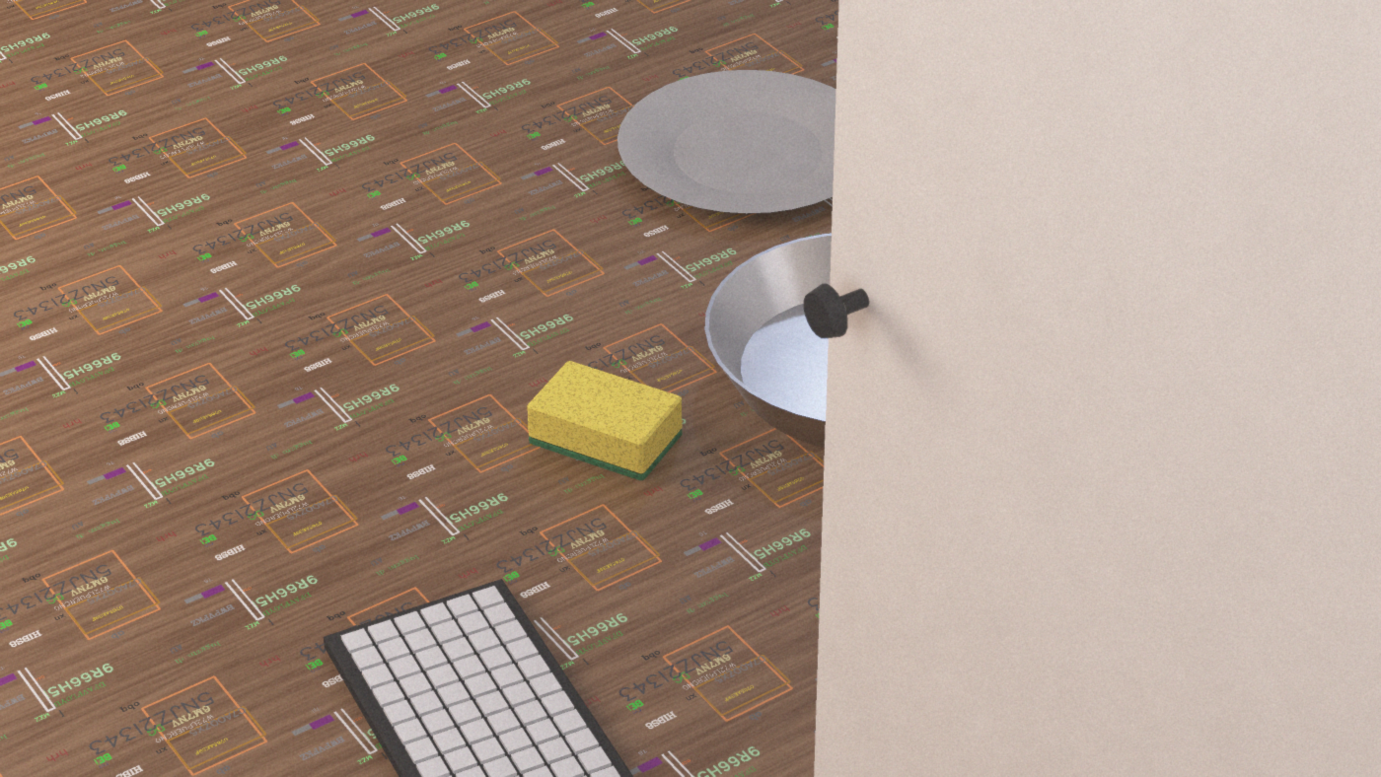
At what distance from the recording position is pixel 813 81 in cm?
247.1

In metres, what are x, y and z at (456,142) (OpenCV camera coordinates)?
(-0.196, -0.206, 2.428)

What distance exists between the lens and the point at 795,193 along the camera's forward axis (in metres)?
2.347

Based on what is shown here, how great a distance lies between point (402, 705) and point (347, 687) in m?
0.053

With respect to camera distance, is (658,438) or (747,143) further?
(747,143)

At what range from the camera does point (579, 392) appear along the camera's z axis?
6.893 feet

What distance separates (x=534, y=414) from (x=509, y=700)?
0.281 meters

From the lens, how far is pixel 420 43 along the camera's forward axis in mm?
2553

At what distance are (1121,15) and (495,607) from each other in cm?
88.7

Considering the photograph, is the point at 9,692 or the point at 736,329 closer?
the point at 9,692

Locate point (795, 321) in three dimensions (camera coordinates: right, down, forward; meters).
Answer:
(0.081, -0.051, 2.222)

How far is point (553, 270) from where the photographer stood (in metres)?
2.283

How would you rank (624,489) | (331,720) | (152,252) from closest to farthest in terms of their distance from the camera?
(331,720)
(624,489)
(152,252)

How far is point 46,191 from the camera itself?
7.783ft

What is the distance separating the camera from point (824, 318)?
1.417 metres

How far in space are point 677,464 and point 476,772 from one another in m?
0.348

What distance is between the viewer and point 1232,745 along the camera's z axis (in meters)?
1.283

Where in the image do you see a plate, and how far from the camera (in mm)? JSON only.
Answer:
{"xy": [735, 141], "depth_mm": 2420}
